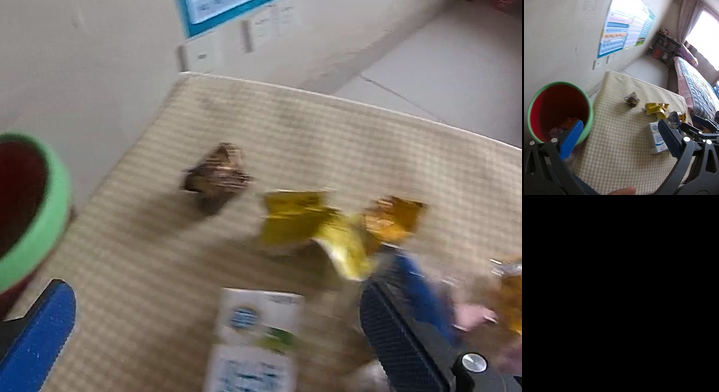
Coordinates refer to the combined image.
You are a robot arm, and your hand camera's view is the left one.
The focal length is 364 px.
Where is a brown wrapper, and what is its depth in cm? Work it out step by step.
Location: (217, 178)
Edge pixels: (196, 196), (242, 159)
Apparent size = √((242 − 196)² + (196 − 159)²) = 59 px
Physical size ≈ 5.5 cm
Distance = focal length × physical size ÷ apparent size = 364 × 5.5 ÷ 59 = 33.9 cm
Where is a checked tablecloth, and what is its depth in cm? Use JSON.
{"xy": [122, 297], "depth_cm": 28.9}
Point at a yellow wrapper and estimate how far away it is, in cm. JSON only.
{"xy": [305, 232], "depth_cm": 26.7}
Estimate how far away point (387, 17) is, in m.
1.128
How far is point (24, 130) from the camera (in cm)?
55.6
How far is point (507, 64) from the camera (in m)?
1.138
